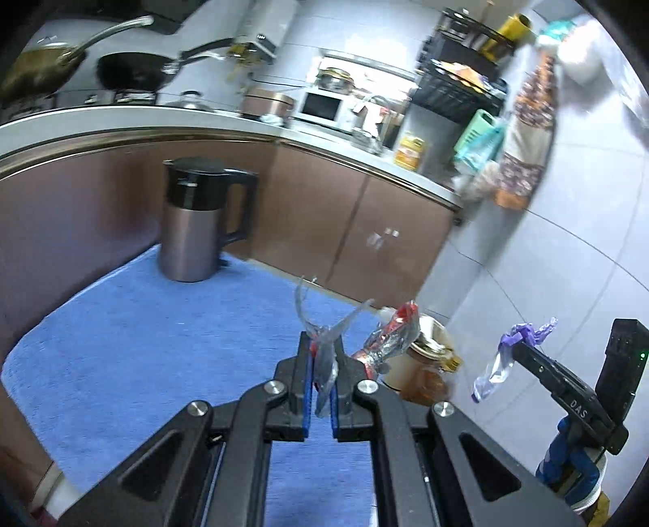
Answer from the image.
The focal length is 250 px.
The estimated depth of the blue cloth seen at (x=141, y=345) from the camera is 12 inches.
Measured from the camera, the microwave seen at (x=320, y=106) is 53 inches away.
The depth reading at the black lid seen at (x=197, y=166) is 16 inches.
